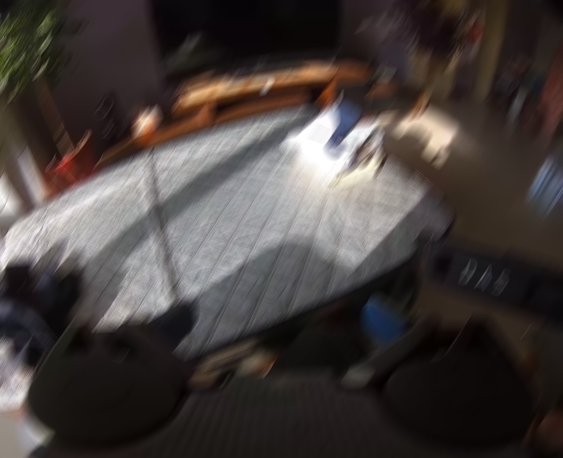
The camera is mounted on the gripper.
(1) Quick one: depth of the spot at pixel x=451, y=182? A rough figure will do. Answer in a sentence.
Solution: I'd say 1.26 m.
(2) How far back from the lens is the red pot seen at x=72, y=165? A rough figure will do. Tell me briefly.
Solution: 0.93 m from the camera.
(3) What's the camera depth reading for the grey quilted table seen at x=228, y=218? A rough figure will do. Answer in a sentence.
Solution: I'd estimate 0.55 m.
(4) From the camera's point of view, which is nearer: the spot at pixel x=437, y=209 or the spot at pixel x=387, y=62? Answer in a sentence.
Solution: The nearer one is the spot at pixel x=437, y=209.
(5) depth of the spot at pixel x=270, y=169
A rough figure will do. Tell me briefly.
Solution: Maybe 0.65 m.
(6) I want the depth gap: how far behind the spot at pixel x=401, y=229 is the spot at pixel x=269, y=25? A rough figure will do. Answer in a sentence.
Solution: The spot at pixel x=269, y=25 sits 0.54 m further back.
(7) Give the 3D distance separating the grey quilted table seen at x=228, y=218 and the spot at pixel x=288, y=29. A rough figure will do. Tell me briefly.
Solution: 1.26 m or so.
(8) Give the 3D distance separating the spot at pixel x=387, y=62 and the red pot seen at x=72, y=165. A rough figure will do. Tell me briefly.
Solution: Just about 2.38 m.
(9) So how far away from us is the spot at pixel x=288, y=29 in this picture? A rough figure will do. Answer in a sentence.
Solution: I'd estimate 1.10 m.
